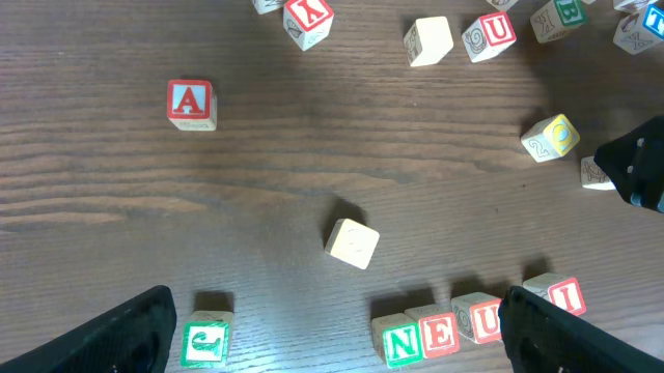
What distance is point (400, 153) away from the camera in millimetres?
303

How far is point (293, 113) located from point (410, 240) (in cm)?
15.0

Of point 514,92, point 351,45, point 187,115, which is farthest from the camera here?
point 514,92

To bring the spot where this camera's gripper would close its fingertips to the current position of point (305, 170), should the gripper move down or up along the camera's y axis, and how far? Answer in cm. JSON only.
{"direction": "up", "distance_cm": 4.8}

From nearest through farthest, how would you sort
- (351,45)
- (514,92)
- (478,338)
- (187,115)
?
(187,115) < (478,338) < (351,45) < (514,92)

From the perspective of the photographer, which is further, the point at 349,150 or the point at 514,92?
the point at 514,92

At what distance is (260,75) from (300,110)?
45 millimetres

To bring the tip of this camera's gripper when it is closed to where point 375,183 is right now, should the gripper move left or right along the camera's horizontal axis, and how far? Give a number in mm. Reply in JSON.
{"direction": "right", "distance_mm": 37}

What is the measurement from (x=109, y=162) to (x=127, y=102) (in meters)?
0.05

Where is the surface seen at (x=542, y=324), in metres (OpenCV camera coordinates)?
(0.045, 0.030, 0.072)

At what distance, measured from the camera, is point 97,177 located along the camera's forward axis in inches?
10.09

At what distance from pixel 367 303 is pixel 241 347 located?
10.6 centimetres

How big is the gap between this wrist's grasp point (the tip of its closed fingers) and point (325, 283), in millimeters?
188

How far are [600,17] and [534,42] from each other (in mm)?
93

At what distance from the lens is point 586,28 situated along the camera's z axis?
0.36 m

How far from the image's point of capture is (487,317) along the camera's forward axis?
0.881 feet

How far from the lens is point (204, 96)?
0.24 m

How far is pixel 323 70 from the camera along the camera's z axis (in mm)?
299

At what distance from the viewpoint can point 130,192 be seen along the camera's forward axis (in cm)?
25.9

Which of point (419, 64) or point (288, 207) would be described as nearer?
point (288, 207)

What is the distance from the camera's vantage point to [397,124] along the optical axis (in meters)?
0.31

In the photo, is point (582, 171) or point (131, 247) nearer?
point (131, 247)

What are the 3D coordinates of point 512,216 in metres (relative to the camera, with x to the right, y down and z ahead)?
(0.168, 0.027, 0.316)

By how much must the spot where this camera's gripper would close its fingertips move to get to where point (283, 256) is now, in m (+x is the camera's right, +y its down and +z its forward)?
(-0.040, 0.023, 0.179)

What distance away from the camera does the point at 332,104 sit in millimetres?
297

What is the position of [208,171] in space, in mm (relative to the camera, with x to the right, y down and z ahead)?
(-102, -13, 271)
